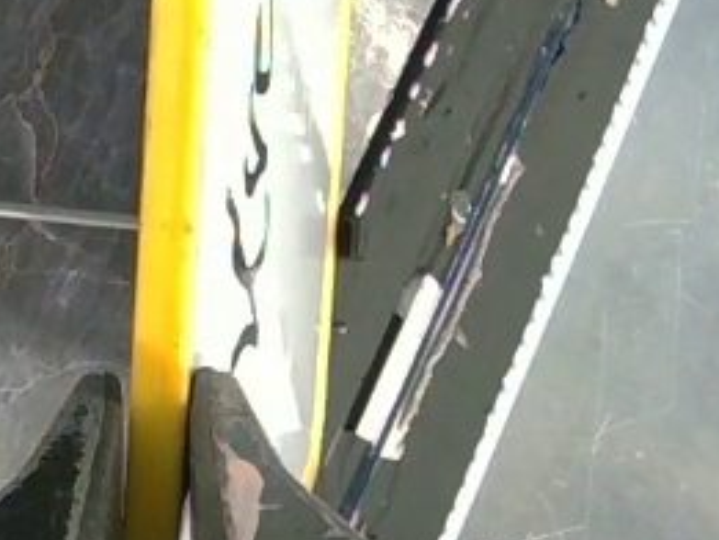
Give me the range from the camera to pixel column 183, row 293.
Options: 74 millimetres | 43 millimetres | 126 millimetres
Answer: 126 millimetres
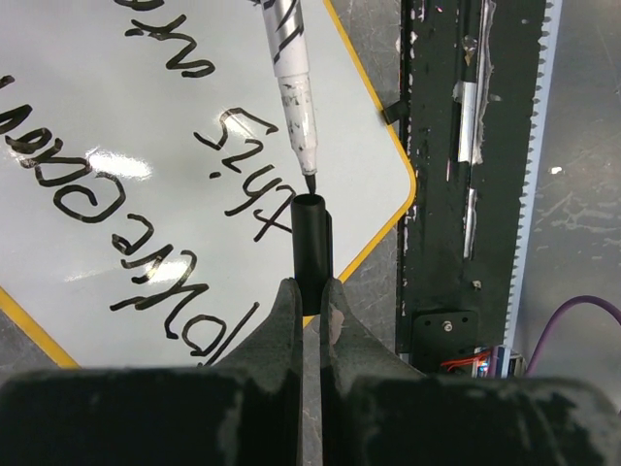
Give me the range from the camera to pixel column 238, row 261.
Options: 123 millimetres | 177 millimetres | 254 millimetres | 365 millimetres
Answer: 254 millimetres
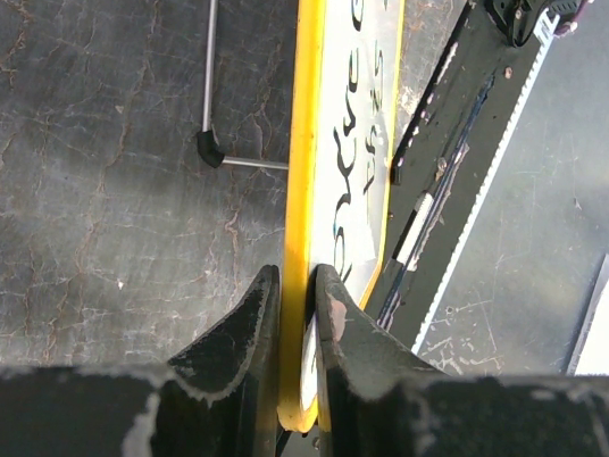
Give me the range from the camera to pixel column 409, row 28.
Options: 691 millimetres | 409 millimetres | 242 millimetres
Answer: 409 millimetres
